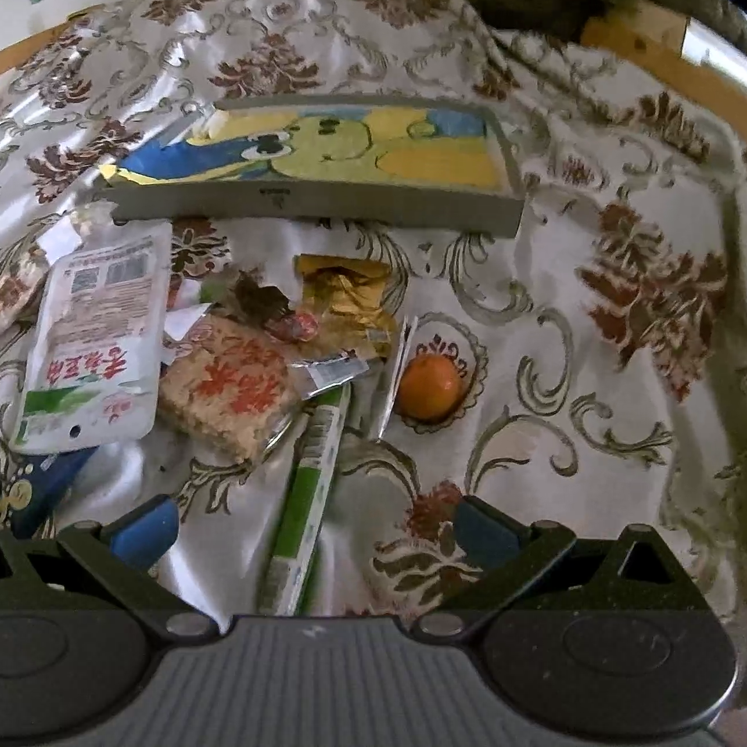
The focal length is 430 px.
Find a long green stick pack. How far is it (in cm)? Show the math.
Pixel: (311, 492)
Opposite edges: (287, 493), (325, 503)
Size in pixels = sqrt((325 - 287)**2 + (503 - 493)**2) = 39 px
Actual size ~ 1.9 cm
Distance from the camera = focal length * actual size / size in pixels = 430 * 1.9 / 39 = 20.9 cm
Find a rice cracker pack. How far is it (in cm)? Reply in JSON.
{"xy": [229, 387], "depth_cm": 22.5}
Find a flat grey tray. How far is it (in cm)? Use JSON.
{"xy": [311, 207], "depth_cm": 30.6}
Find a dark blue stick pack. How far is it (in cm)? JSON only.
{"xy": [49, 486], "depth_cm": 19.0}
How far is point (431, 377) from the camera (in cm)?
21.1
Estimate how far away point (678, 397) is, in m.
0.206
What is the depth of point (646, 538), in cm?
6.7
